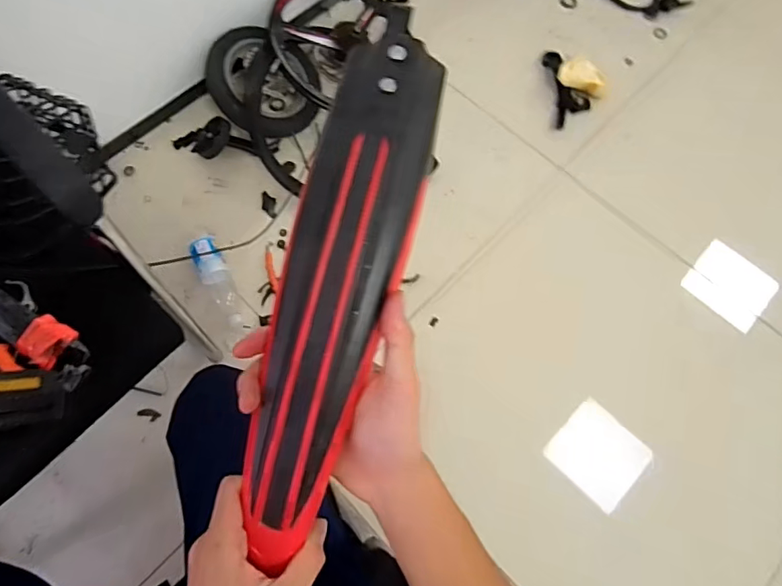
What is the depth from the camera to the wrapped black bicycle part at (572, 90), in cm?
140.4
